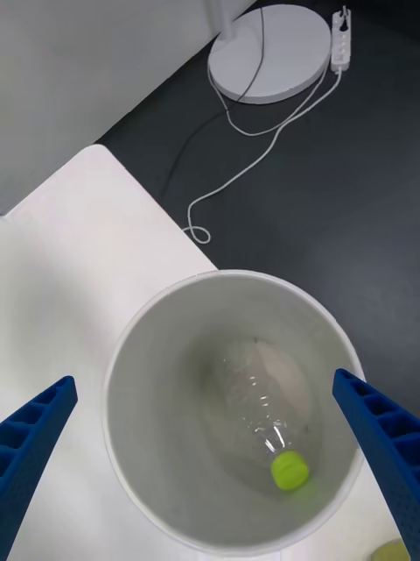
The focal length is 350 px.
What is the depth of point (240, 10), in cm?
177.6
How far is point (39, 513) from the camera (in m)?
0.495
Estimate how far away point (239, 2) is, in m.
1.736
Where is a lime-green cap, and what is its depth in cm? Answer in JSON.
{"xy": [290, 470], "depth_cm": 28.7}
